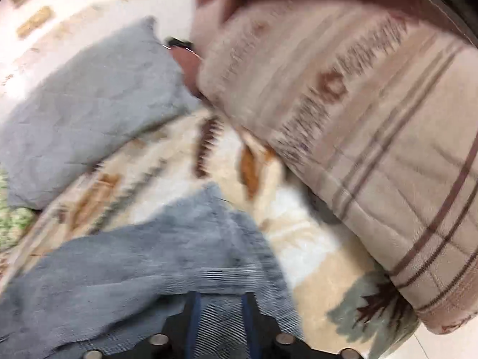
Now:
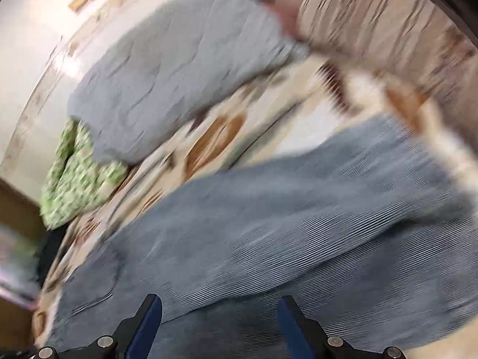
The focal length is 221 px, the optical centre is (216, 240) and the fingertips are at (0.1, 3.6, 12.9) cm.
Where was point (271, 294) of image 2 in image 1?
[93, 341]
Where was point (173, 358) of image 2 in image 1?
out of view
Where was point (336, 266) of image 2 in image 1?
[136, 327]
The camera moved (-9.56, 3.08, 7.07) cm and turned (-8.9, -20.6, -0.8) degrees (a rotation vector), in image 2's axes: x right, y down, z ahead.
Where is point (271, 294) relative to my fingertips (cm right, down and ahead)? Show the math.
Match in image 1: (93, 341)
Lens distortion: too large to triangulate
Depth by eye ~ 16.8 cm
Right of the camera ~ 4.3 cm
Down from the camera ~ 4.3 cm
From the fingertips = (right, down, depth) - fingertips = (4.3, 4.3, 16.8) - (0.1, 3.6, 12.9) = (4.2, 0.7, 3.9) cm
Between the fingers? no
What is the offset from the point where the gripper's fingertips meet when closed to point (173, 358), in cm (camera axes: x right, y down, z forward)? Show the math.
Match in image 1: out of view, so can't triangulate
Depth by eye ~ 19.5 cm
Right of the camera ~ -4.3 cm
Down from the camera ~ 11.8 cm
From the fingertips = (right, down, depth) - fingertips = (-4.3, 11.8, 19.5) - (0.1, 3.6, 12.9) = (-4.4, 8.2, 6.6) cm
Between the fingers? no
